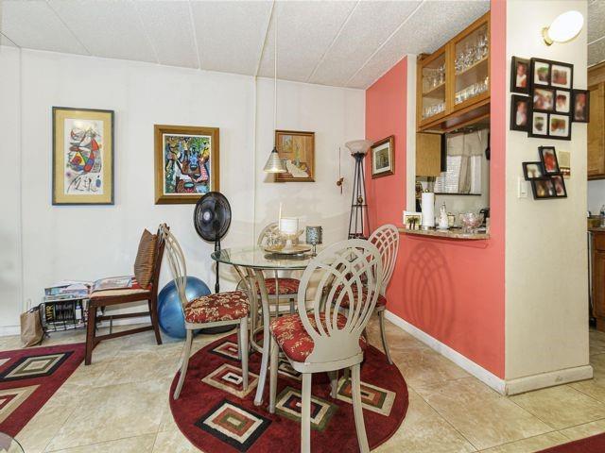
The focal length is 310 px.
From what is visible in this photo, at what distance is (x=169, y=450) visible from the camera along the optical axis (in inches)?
58.4

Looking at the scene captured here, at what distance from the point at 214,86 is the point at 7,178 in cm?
209

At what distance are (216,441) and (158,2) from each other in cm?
281

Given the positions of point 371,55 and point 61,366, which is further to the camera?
point 371,55

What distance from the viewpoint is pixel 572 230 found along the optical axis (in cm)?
207

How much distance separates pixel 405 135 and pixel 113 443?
3.09m

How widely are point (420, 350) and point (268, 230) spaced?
1.68 meters

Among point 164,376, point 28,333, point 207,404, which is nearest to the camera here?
point 207,404

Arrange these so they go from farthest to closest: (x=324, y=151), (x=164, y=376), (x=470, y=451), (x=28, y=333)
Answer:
1. (x=324, y=151)
2. (x=28, y=333)
3. (x=164, y=376)
4. (x=470, y=451)

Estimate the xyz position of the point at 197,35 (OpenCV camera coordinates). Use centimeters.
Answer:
(-88, -160, 259)

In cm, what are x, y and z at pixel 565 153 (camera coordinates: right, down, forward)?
(173, -48, 203)

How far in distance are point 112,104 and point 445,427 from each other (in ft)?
12.2

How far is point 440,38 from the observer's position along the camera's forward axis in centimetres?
261

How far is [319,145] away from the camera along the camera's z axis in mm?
3611

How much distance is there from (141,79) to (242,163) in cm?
126

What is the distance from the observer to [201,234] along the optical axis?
301 cm

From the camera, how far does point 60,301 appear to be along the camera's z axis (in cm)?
266

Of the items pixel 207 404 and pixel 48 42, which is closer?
pixel 207 404

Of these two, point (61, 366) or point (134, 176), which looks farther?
point (134, 176)

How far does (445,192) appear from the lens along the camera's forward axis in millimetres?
3113

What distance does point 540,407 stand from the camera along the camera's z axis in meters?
1.82

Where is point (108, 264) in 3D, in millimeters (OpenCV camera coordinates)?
(-1919, 378, 3061)

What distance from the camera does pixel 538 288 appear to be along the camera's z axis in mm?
2010
